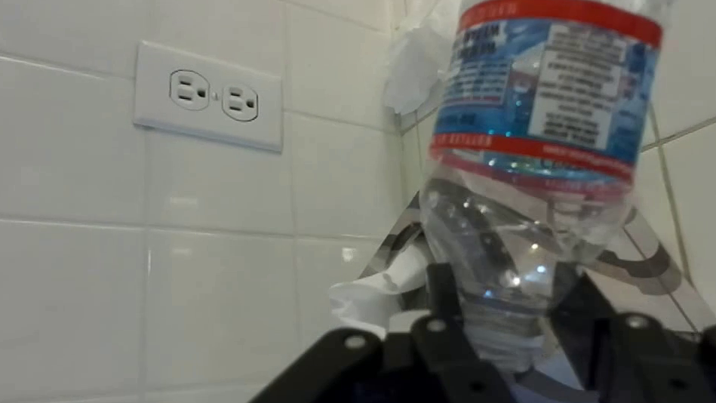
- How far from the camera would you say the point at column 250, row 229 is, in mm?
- 423 mm
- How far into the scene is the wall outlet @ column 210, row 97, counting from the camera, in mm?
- 443 mm
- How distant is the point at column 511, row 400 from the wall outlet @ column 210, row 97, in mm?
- 396 mm
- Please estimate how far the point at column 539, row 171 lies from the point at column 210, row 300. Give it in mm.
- 304 mm
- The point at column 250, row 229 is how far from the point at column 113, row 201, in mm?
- 93 mm
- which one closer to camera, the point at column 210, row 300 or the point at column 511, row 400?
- the point at column 511, row 400
